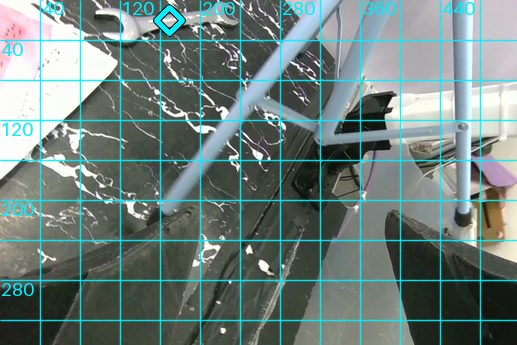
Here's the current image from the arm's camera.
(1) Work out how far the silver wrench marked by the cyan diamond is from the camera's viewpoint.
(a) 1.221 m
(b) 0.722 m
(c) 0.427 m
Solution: (c) 0.427 m
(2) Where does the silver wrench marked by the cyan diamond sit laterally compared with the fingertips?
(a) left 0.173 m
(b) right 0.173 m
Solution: (a) left 0.173 m
